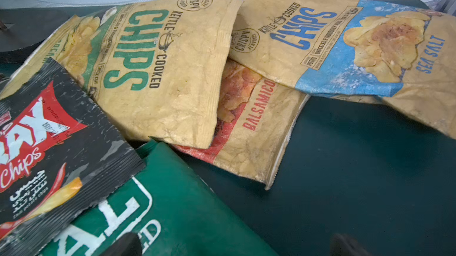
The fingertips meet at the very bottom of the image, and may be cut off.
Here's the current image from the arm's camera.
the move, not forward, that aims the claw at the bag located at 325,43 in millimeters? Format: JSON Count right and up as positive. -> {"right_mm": 115, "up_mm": 68}
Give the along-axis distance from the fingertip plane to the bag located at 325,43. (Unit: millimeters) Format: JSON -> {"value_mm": 211}
